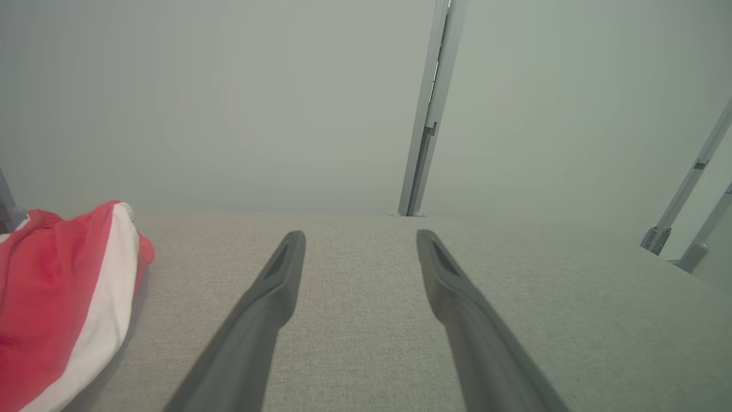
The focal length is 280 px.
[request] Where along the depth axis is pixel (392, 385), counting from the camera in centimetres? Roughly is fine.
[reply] ~21cm
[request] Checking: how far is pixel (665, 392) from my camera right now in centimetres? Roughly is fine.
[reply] ~23cm
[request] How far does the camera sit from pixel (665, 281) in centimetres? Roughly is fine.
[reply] ~39cm
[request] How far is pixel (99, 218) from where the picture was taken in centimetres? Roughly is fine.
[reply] ~26cm
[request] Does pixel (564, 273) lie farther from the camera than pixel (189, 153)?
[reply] Nope
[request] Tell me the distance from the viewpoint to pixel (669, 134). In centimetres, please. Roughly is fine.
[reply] ~82cm
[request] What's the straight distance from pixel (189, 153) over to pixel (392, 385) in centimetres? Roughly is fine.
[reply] ~63cm
